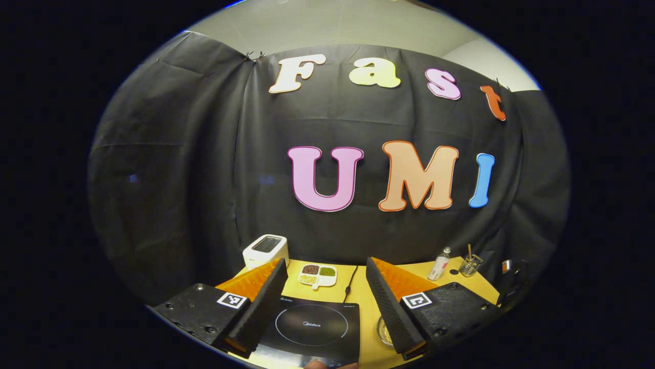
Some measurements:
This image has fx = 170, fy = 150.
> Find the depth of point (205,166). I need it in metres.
Around 0.596m.
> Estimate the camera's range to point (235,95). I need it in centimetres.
Around 63.3cm.
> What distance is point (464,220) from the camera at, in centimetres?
Around 58.0cm.
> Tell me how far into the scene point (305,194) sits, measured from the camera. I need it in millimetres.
Around 702mm.
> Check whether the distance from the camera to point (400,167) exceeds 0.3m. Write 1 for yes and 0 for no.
1
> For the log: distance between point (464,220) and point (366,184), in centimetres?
Around 55.6cm.
